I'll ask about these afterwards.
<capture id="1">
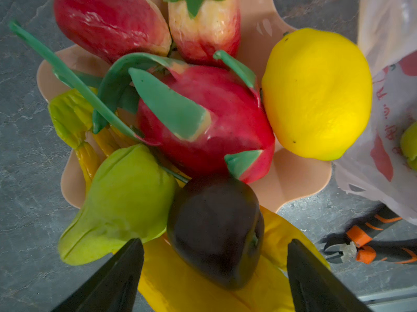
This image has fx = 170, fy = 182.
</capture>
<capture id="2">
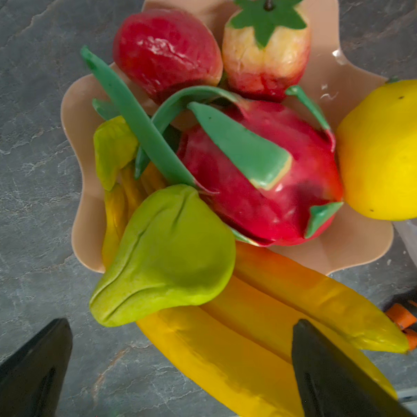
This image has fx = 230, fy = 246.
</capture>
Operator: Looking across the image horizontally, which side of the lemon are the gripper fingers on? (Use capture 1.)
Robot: left
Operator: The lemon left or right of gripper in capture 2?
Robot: right
